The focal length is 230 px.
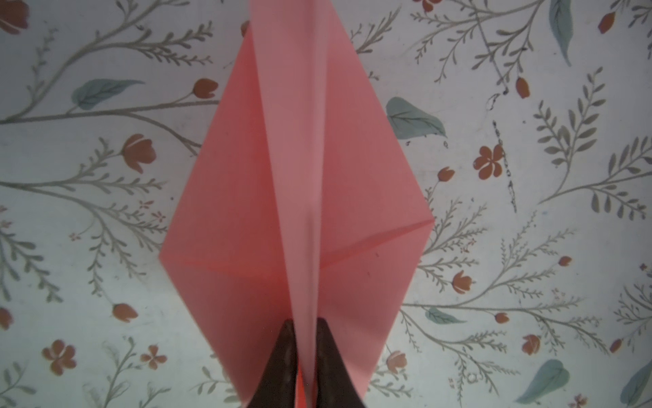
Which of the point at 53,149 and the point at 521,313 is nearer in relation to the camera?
the point at 53,149

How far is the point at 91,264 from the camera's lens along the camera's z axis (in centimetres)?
11.1

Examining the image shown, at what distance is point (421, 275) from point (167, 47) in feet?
0.527

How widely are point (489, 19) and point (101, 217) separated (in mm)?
205

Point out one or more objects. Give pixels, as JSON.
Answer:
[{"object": "salmon-pink paper plane", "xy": [300, 176]}]

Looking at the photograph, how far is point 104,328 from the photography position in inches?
4.50

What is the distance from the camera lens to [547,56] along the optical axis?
0.367 ft

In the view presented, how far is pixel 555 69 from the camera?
0.370 ft

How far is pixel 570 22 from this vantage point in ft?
0.363

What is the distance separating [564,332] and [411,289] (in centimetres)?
9.4

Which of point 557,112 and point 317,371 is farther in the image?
point 557,112

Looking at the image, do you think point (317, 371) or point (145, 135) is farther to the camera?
point (145, 135)

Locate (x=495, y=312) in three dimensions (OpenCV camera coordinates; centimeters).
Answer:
(10.4, 5.7, 12.5)

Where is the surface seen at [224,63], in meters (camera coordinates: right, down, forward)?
(-0.038, -0.059, 0.104)

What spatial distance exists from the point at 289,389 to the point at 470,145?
126 millimetres

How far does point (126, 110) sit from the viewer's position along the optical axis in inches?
4.11

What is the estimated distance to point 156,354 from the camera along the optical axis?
0.384 ft

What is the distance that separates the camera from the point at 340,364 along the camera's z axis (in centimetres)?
6.8
